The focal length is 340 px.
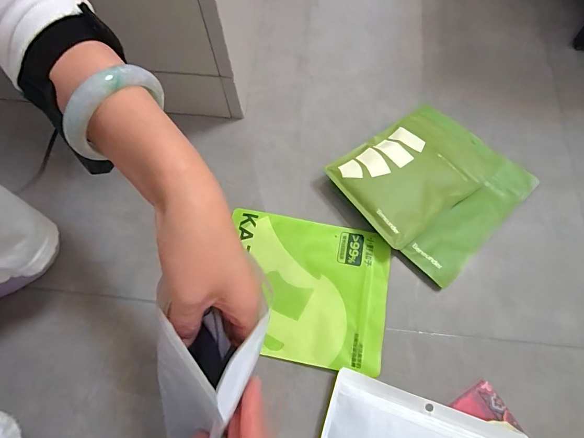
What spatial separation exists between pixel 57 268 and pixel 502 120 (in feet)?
2.165

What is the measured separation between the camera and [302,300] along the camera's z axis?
41.3cm

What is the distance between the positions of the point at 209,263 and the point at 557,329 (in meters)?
0.431

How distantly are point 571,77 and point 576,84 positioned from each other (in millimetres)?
16

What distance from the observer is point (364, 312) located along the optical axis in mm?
403

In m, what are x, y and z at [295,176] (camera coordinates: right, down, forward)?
(0.005, -0.060, 0.483)

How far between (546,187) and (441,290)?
216 millimetres

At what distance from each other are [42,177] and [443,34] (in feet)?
2.220

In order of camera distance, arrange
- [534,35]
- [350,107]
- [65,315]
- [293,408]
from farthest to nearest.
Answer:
[534,35], [350,107], [65,315], [293,408]

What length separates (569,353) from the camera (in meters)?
0.393

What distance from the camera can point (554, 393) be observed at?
0.377 metres

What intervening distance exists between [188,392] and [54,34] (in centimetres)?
23.7

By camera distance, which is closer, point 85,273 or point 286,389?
point 286,389

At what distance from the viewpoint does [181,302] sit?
0.648ft

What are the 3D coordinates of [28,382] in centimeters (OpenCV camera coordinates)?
(-30.4, 18.9, 39.2)

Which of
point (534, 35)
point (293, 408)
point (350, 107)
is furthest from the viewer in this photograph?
point (534, 35)

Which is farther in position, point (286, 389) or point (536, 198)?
point (536, 198)

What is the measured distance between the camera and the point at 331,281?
419mm

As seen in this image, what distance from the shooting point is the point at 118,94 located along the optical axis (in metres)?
0.205

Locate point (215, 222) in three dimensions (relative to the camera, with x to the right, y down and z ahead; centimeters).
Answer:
(-4.5, 0.2, 20.1)

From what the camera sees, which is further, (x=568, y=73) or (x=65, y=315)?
(x=568, y=73)

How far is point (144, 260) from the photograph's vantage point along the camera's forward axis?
434mm

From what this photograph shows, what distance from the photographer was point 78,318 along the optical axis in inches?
16.54
